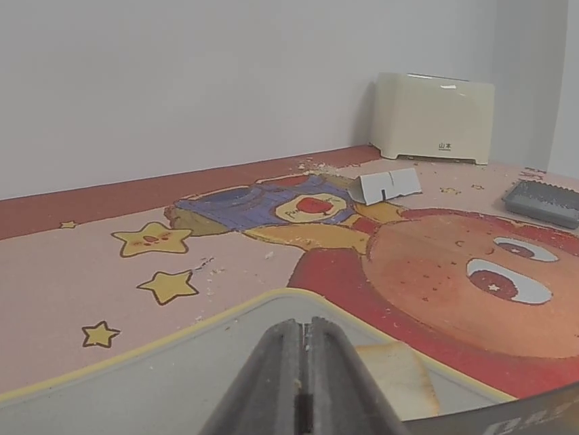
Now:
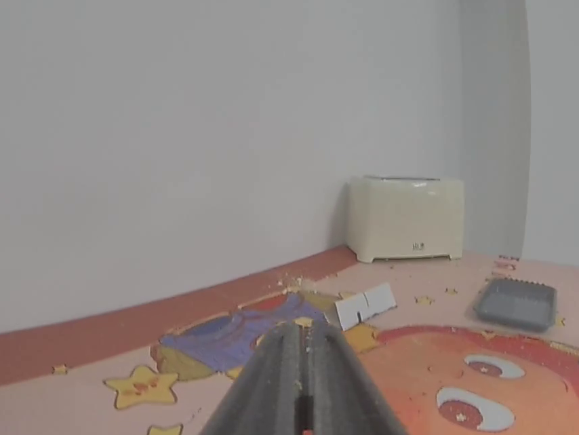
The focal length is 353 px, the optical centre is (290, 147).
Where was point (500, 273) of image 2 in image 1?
[527, 179]
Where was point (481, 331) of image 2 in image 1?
[510, 220]
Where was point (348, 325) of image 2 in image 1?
[371, 201]
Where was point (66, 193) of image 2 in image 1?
[83, 52]
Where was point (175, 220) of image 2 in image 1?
[196, 92]
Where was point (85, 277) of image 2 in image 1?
[101, 143]
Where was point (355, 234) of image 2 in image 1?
[380, 129]
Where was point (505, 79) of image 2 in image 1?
[540, 1]
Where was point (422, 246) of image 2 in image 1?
[448, 147]
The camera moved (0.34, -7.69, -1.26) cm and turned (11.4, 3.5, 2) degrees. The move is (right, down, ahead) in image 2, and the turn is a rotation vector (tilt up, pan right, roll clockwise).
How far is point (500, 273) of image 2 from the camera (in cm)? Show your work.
Match in image 1: (527, 179)
Lens distortion: too large to triangulate
Depth ≈ 58.2 cm
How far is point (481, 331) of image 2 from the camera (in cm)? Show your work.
Match in image 1: (510, 220)
Lens distortion: too large to triangulate
Depth ≈ 37.3 cm
